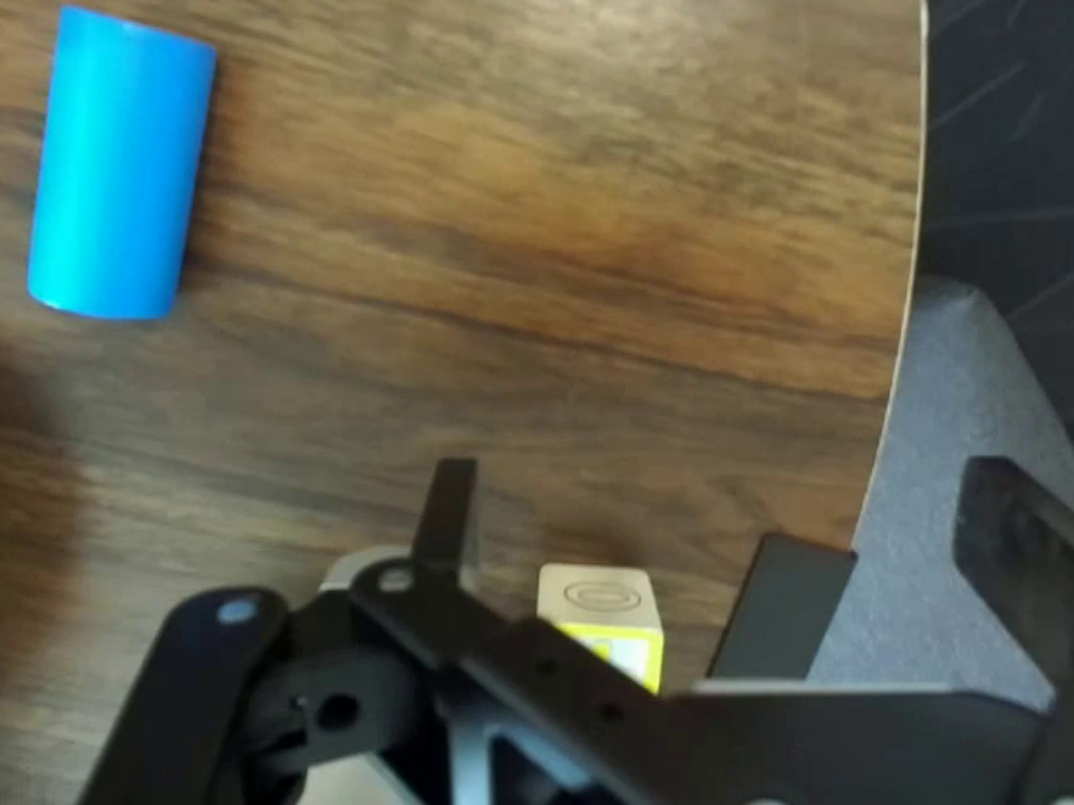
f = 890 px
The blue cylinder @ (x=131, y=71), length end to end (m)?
0.060
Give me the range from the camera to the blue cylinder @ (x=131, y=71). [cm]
17.6
